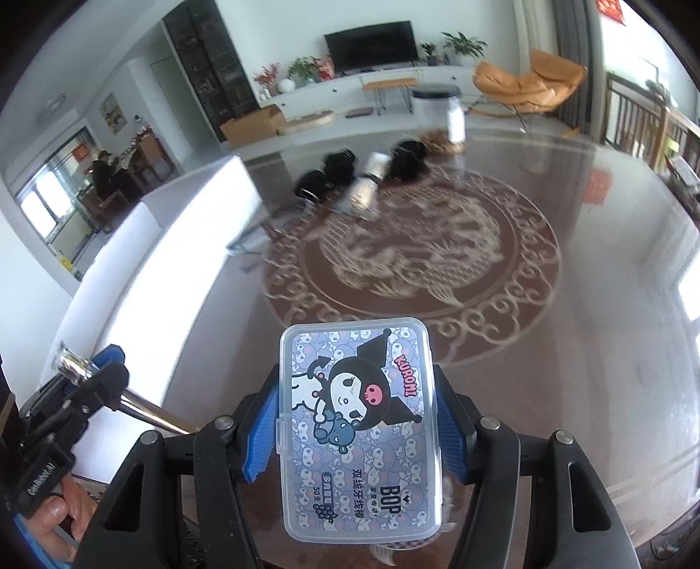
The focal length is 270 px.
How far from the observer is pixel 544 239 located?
0.823 feet

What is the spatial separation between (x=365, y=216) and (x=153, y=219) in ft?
1.714

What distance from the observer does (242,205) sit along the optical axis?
39.8 cm

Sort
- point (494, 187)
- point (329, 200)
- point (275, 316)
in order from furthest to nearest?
point (329, 200), point (494, 187), point (275, 316)

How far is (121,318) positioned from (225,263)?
185 mm

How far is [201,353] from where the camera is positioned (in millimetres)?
276

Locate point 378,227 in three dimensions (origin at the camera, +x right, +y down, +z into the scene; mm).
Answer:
(30, -89, 322)

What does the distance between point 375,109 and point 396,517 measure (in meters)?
2.836

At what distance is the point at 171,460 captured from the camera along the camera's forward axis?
0.057 m

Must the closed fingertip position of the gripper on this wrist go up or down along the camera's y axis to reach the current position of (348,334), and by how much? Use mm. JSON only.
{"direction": "up", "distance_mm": 24}

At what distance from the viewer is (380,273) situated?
0.913 feet

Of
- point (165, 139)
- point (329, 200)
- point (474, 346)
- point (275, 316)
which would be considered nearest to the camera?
point (474, 346)

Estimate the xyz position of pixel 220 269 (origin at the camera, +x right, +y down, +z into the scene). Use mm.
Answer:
(-196, -45, 360)

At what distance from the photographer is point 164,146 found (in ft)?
9.003

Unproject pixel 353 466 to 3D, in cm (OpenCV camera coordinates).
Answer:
(0.0, 5.7, 8.0)

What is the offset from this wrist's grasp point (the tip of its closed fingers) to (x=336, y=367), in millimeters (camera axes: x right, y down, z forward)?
(-7, -12, -33)

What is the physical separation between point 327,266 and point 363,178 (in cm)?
14.4

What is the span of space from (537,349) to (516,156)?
36.7 centimetres

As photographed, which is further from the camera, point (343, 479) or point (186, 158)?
point (186, 158)

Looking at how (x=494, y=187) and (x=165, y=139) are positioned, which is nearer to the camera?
(x=494, y=187)

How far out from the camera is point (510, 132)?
42.5 centimetres

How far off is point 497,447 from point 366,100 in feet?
9.598

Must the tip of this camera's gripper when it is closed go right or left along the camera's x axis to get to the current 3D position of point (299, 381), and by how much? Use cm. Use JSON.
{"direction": "left", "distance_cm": 2.1}

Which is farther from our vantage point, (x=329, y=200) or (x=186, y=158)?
(x=186, y=158)

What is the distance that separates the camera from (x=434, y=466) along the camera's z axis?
0.078 m

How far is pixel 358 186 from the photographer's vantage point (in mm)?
340

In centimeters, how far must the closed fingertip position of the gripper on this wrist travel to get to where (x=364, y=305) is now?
13.4
